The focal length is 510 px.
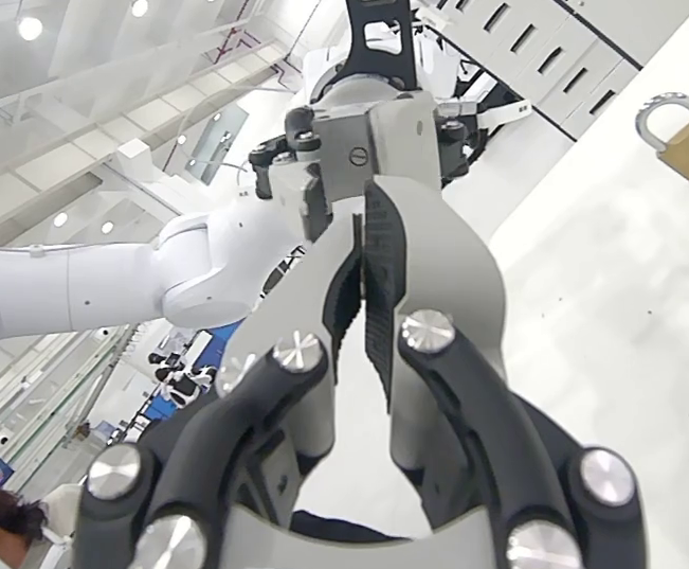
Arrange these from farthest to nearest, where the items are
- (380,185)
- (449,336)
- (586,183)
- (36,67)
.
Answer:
(36,67), (586,183), (380,185), (449,336)

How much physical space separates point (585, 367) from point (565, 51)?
75.73 inches

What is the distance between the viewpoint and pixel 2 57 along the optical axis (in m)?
3.95

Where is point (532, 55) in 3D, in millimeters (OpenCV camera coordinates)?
(757, -899, 1877)

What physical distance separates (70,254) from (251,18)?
637.7 centimetres

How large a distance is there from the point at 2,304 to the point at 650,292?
54.4 centimetres

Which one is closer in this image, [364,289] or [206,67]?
[364,289]

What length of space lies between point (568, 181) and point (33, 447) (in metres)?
5.75

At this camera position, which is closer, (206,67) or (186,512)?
(186,512)

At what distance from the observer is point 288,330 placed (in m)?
0.10

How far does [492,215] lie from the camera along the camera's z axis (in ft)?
9.04

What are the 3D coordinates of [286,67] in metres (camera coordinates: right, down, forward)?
(-0.685, -2.689, 5.946)

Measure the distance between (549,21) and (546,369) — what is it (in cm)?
189.5

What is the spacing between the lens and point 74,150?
5191 millimetres

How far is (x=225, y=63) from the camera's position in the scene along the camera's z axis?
604.7 cm

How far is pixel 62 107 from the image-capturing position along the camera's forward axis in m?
4.92

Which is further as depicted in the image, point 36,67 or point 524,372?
point 36,67

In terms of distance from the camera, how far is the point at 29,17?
3.88 m

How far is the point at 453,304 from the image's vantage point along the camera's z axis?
102mm

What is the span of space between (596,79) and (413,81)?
1.98 meters

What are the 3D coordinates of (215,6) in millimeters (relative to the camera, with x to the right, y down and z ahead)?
(-1603, -3487, 5891)

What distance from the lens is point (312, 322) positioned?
0.325 feet

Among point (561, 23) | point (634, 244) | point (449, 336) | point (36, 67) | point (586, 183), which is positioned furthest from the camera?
point (36, 67)
